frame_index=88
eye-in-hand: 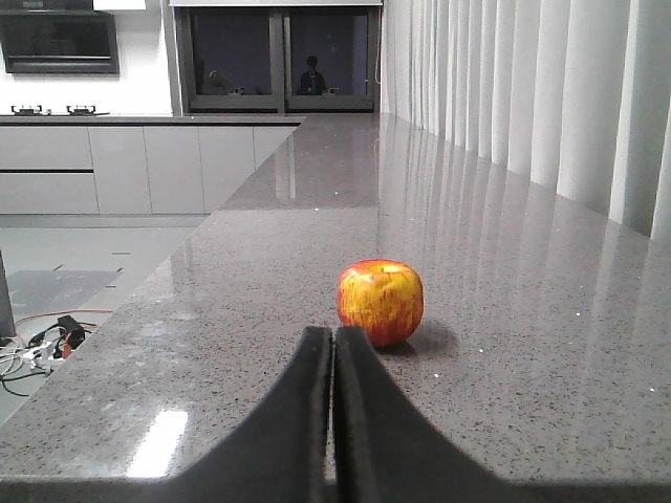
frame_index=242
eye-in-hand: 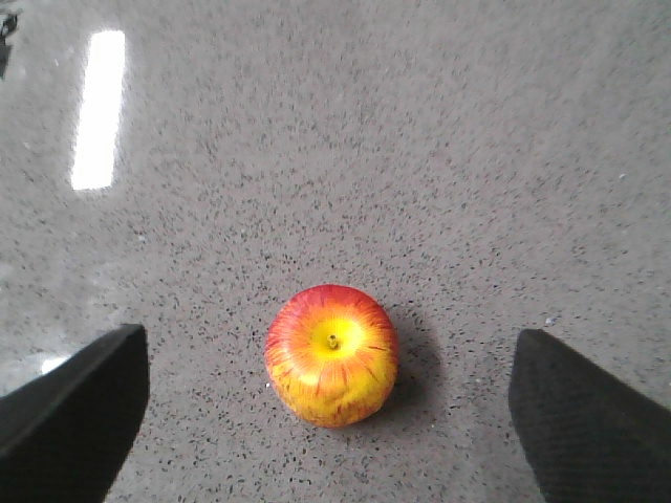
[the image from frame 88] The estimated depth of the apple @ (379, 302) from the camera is 39.7 centimetres.
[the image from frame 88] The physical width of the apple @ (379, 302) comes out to 7.0 centimetres.
